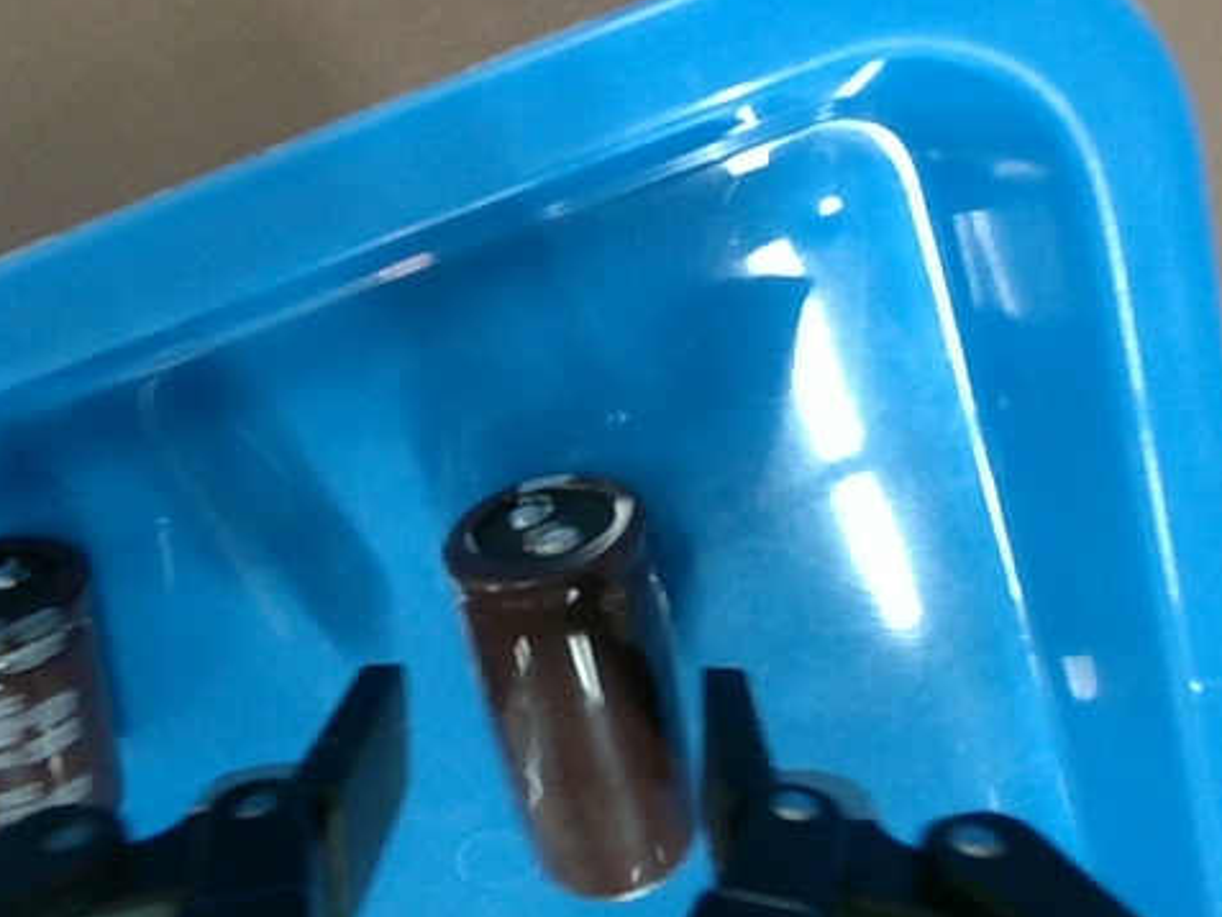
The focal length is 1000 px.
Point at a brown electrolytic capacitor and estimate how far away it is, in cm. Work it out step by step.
Pixel: (577, 682)
Endpoints: (529, 483), (648, 889)
Apparent size = sqrt((648 - 529)^2 + (889 - 483)^2) = 423 px
Actual size: about 6.3 cm
Depth = focal length * actual size / apparent size = 1000 * 6.3 / 423 = 14.9 cm
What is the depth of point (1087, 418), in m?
0.133
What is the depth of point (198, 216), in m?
0.109
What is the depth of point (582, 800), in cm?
14.2
